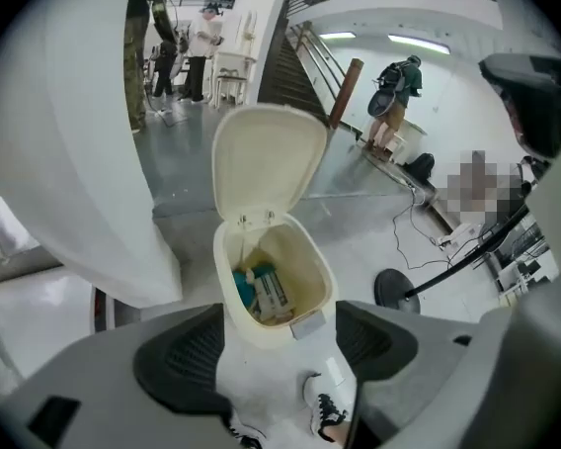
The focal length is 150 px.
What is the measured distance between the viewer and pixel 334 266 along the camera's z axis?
78.3 cm

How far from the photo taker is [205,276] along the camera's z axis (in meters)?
0.585

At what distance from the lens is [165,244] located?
0.454 metres

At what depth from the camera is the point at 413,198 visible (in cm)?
125.9

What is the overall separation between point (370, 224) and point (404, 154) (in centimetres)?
209.7

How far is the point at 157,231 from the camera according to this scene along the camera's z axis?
0.404 m

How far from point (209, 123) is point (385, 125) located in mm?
2278

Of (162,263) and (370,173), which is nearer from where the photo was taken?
(162,263)

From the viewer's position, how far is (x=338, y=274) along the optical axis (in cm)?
75.7

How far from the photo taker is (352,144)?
6.126 feet

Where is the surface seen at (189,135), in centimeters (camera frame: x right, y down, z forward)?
(-63.5, -62.5, 86.6)

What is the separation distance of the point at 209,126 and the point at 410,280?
6.543 feet

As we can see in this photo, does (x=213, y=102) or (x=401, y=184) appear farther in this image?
(x=213, y=102)

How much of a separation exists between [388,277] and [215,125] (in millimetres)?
1754

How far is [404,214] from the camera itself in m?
1.460

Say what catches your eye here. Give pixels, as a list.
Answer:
- cream lid (265,160)

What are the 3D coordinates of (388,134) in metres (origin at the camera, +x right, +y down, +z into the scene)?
(1.529, -1.310, 1.670)

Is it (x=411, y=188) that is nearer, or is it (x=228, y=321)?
(x=228, y=321)
